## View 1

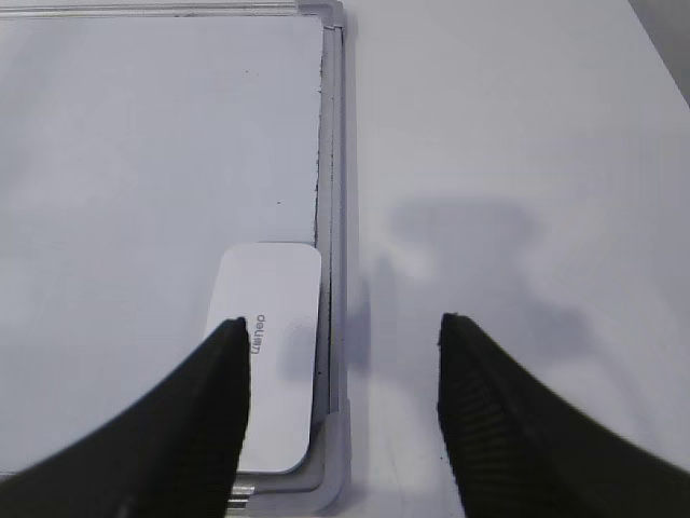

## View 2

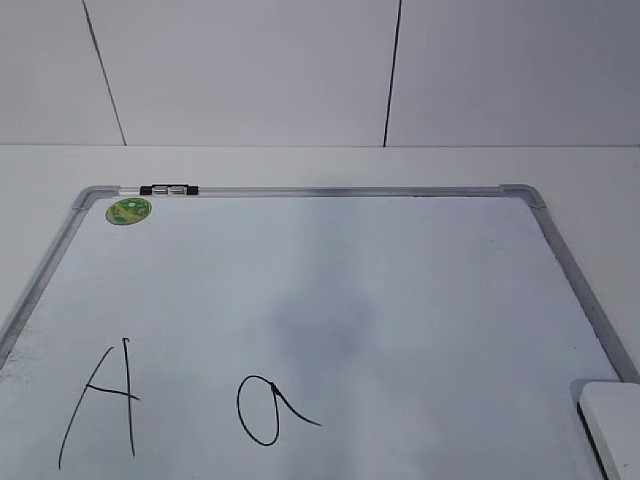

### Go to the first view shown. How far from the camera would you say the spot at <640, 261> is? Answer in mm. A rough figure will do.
Looks like 355mm.

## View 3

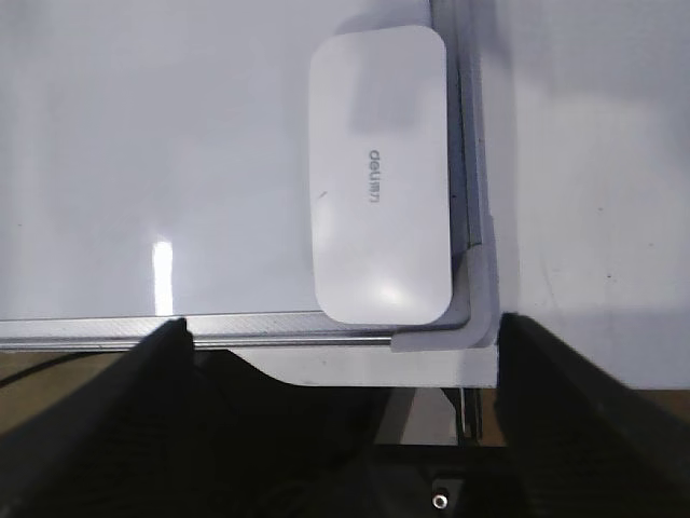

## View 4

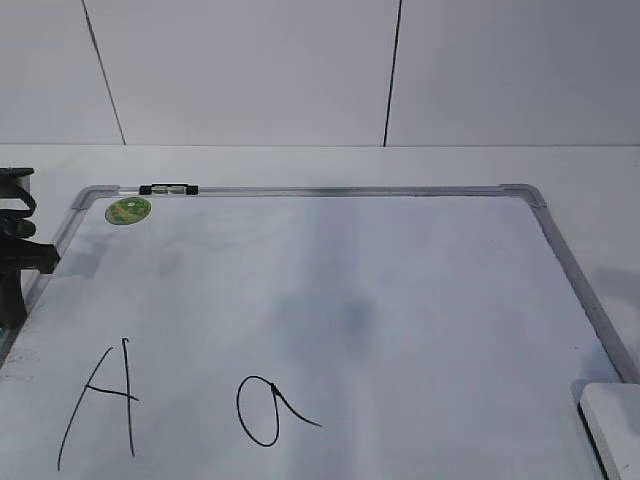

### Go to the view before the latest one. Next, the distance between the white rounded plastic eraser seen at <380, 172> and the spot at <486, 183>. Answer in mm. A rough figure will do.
That's roughly 61mm.

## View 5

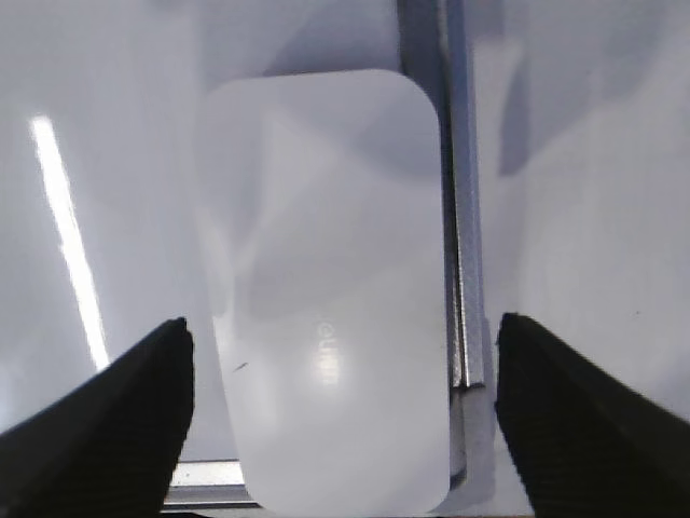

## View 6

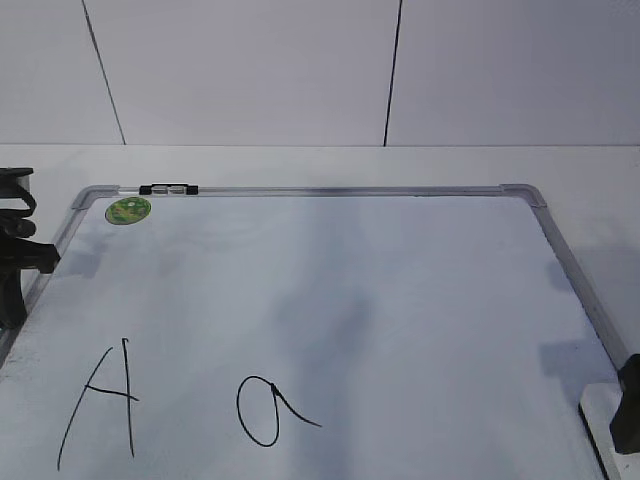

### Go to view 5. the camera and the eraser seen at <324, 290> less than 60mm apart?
no

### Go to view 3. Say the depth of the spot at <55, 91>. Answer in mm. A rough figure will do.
310mm, roughly.

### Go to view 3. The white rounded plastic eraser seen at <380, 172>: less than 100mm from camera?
no

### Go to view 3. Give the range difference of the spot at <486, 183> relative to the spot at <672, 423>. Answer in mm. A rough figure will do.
Depth difference is 178mm.

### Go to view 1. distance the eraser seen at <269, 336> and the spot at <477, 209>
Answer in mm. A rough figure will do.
Approximately 184mm.

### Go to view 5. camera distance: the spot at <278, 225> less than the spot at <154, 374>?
no

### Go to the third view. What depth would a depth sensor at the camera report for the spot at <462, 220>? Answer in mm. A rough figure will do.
It's about 247mm away.

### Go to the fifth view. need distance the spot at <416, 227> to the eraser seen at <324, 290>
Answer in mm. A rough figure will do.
Roughly 29mm in a straight line.

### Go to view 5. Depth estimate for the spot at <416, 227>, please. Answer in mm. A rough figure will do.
Looks like 130mm.

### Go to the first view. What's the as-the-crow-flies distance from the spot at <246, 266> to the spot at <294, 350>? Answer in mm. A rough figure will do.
I get 65mm.

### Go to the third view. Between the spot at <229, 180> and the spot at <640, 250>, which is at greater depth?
The spot at <229, 180> lies farther out.

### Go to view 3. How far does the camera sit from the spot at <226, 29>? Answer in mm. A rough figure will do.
Close to 284mm.

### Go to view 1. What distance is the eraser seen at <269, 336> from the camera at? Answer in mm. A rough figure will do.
282mm.

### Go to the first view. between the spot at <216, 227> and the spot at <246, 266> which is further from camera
I'd go with the spot at <216, 227>.

